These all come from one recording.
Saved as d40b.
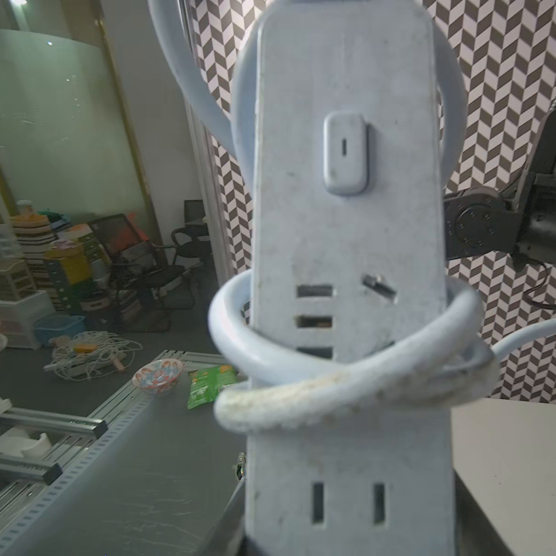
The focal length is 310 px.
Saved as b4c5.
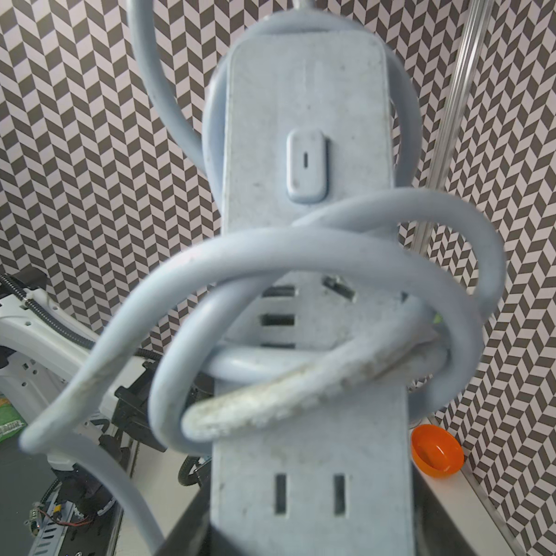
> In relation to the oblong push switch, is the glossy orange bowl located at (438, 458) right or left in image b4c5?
right
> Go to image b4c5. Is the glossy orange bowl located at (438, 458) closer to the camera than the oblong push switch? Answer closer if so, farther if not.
farther
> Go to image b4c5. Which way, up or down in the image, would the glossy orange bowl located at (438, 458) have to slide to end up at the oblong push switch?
up
